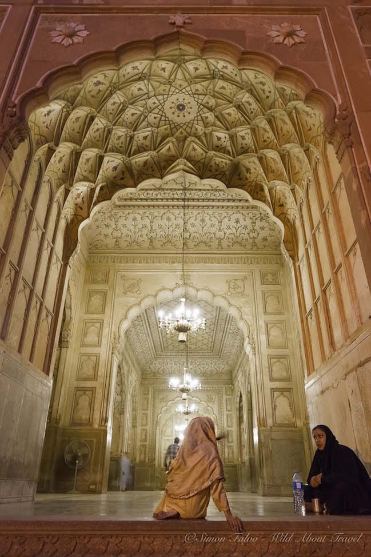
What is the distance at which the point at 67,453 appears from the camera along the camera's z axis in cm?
854

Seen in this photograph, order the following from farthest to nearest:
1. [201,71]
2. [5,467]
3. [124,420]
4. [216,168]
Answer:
[124,420], [216,168], [201,71], [5,467]

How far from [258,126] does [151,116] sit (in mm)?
1727

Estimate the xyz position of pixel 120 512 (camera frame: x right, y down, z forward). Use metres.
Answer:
(-0.62, 2.25, 3.85)

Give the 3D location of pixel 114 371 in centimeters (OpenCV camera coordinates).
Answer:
(-172, 223, 962)

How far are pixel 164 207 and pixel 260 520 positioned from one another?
24.1 feet

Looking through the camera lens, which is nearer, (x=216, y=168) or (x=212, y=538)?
(x=212, y=538)

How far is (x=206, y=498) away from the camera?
287 centimetres

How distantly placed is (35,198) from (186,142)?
274cm

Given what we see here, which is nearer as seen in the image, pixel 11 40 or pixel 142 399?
pixel 11 40

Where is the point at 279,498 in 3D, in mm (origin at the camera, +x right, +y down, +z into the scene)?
(1745, 4092, 7449)

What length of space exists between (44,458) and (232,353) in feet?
27.3

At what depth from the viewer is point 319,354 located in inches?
219

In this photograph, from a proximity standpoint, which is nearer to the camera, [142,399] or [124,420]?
[124,420]

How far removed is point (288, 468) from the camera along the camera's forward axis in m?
8.38

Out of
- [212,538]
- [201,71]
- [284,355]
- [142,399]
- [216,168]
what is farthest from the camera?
[142,399]

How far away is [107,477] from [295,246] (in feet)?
20.8

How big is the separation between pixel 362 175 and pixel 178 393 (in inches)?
594

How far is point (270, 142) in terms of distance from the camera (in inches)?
249

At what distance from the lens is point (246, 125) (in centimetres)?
635

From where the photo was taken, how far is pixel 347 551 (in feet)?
8.43

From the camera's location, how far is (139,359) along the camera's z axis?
53.0ft

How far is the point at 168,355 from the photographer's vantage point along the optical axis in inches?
634
